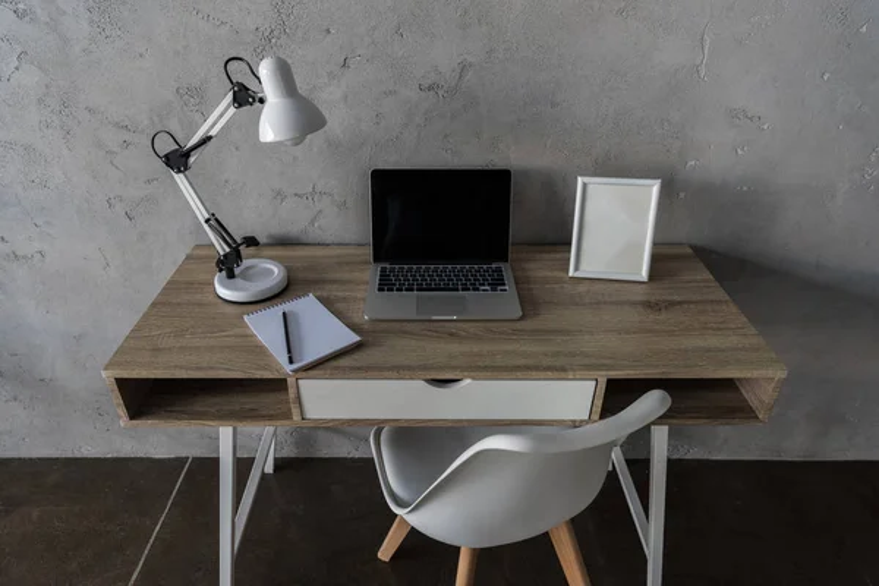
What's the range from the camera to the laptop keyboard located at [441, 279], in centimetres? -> about 182.6 cm
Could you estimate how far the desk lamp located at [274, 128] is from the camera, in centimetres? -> about 156.4 cm
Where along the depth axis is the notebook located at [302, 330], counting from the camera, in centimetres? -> about 166.0 cm
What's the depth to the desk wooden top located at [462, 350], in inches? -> about 63.6 in
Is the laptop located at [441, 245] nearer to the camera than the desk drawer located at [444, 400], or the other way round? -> the desk drawer
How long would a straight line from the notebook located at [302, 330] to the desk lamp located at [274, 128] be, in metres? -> about 0.381 m
